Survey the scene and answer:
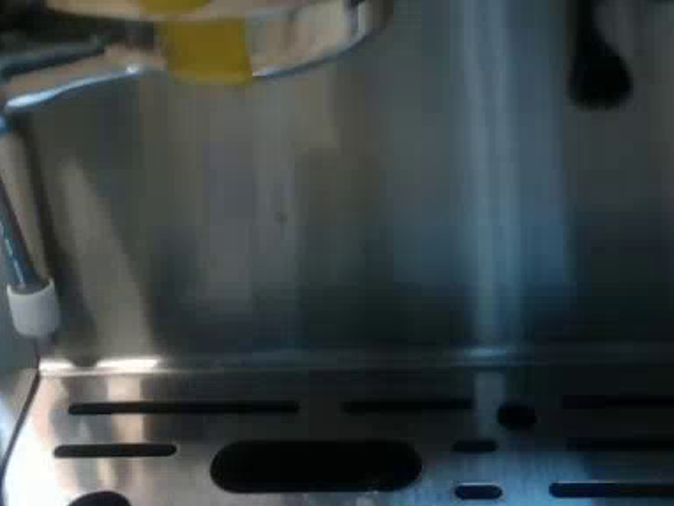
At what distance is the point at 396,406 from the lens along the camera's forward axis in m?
0.30

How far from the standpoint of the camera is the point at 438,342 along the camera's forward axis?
12.59 inches

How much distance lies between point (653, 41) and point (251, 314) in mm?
135

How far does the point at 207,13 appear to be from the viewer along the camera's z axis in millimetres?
161

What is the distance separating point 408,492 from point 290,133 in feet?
0.32

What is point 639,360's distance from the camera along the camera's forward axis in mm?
312

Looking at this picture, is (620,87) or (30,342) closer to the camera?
(620,87)

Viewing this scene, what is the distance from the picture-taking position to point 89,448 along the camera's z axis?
0.30 metres

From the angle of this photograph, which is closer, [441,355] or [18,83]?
[18,83]

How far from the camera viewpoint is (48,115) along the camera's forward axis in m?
0.28

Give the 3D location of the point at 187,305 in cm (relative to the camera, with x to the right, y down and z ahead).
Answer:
(-4.4, 1.6, 31.6)

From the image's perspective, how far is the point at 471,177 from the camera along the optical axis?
11.36 inches

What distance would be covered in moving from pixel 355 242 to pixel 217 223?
1.52 inches

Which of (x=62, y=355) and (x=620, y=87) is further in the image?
(x=62, y=355)

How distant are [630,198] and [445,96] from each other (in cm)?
5.9

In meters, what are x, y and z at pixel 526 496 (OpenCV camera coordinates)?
(0.049, 0.062, 0.276)

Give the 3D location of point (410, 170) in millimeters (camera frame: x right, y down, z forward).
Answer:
(20, -22, 287)

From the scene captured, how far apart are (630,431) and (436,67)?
0.364 feet

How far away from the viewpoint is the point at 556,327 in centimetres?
31.5

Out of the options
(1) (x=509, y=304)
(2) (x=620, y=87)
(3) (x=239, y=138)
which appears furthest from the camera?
(1) (x=509, y=304)

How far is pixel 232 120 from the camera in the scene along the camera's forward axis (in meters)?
0.28

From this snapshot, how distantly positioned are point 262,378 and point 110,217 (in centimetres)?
6.5

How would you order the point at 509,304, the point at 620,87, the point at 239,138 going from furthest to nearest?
1. the point at 509,304
2. the point at 239,138
3. the point at 620,87
